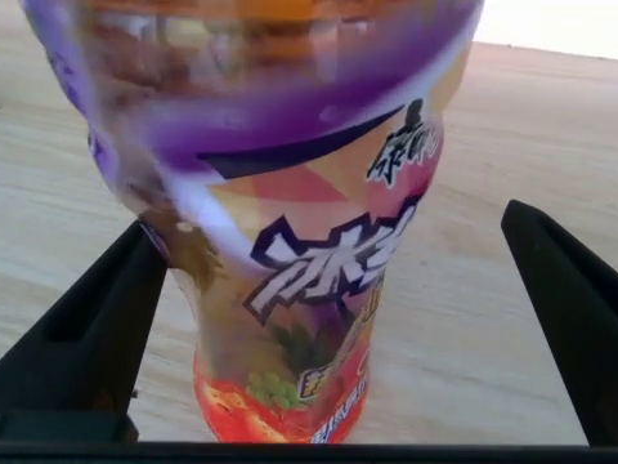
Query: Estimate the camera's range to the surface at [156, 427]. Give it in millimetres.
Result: 170 millimetres from the camera.
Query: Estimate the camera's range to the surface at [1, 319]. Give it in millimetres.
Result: 202 millimetres from the camera.
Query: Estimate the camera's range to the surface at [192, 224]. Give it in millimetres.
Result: 62 millimetres from the camera.
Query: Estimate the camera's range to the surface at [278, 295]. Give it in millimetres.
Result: 78 millimetres from the camera.
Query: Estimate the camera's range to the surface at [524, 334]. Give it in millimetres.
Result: 204 millimetres from the camera.
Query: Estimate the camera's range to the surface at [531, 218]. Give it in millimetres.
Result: 110 millimetres from the camera.
